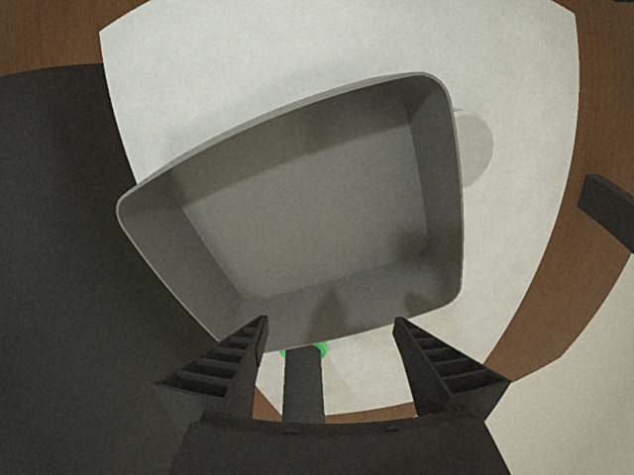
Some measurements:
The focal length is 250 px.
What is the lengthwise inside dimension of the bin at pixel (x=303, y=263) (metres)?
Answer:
0.285
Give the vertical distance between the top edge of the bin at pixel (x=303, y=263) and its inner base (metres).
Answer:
0.099
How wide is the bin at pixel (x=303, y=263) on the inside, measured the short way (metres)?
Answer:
0.235
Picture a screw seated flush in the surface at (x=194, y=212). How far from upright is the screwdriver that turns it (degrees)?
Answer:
0
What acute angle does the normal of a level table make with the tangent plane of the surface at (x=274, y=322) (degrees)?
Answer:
0
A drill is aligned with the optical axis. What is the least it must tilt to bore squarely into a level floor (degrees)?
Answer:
33
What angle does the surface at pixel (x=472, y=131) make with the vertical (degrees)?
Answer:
90
